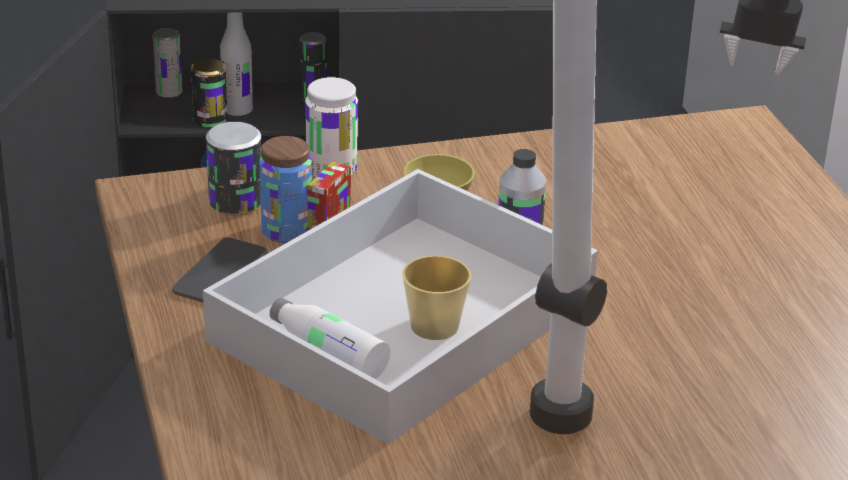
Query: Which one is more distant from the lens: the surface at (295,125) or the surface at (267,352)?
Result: The surface at (295,125)
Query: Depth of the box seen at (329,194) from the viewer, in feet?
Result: 7.8ft
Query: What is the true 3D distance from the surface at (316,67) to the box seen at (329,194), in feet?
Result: 4.0ft
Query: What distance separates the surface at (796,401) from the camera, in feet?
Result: 7.0ft
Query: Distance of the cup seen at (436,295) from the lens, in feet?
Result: 7.1ft
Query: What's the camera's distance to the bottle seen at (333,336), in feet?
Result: 7.1ft
